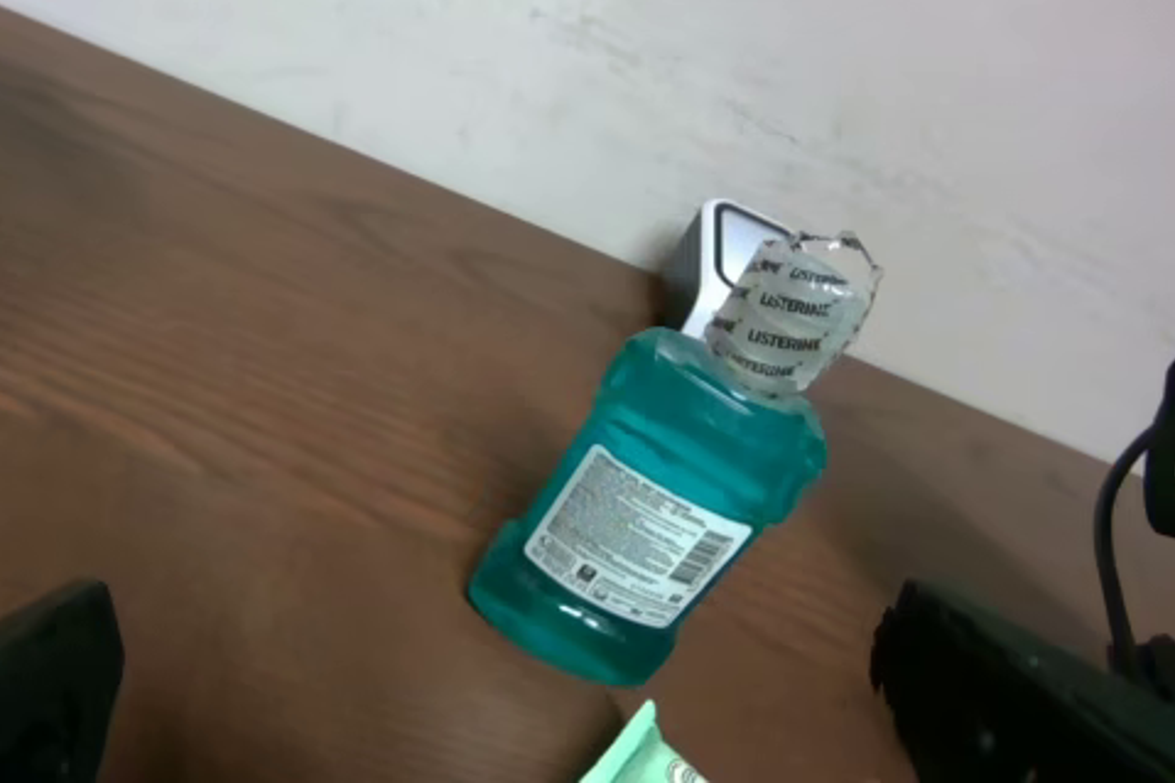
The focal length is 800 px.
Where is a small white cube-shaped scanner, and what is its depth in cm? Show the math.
Location: (724, 234)
Edges: (663, 313), (754, 213)
Span in the image = √((754 - 663)² + (313 - 213)²) = 135 px
Actual span ≈ 9.4 cm
Distance = focal length × actual span / span in the image = 800 × 9.4 / 135 = 55.7 cm
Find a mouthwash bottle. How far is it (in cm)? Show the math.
Location: (692, 462)
Edges: (602, 380), (788, 513)
Span in the image = √((788 - 602)² + (513 - 380)²) = 229 px
Actual span ≈ 7.2 cm
Distance = focal length × actual span / span in the image = 800 × 7.2 / 229 = 25.2 cm
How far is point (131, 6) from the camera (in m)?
0.55
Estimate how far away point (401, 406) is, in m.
0.39
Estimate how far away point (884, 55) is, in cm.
55.9
